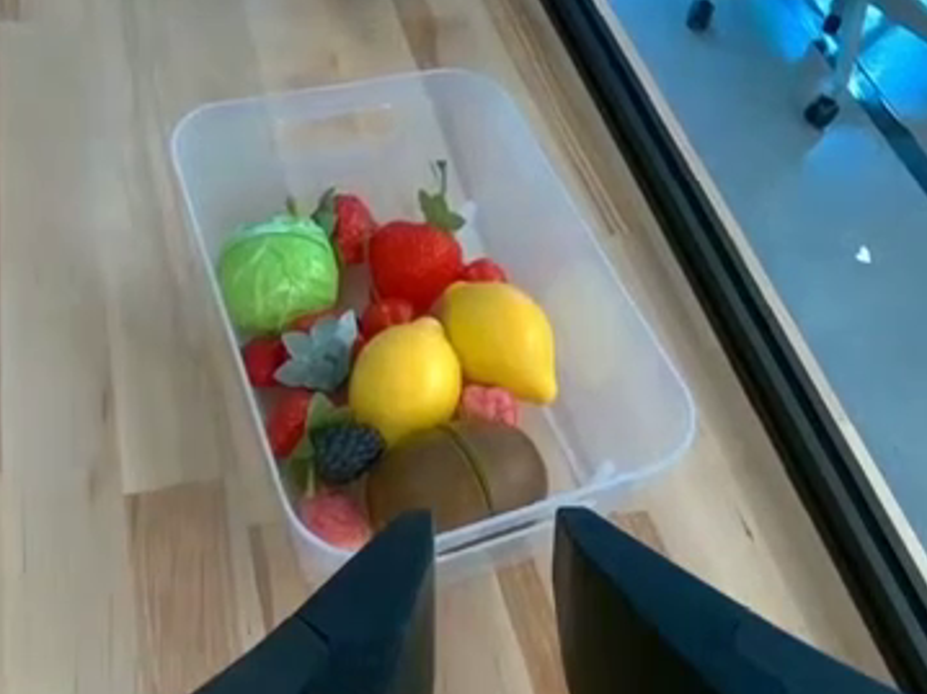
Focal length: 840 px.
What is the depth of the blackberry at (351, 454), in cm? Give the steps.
Real size ≈ 2.5 cm
Opposite edges: (313, 454), (380, 454)
Size in the image = 380 − 313 = 67 px
Distance from the camera = focal length × real size ÷ size in the image = 840 × 2.5 ÷ 67 = 31.3 cm
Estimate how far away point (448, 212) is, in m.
0.362
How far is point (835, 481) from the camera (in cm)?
34.6
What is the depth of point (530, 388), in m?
0.336
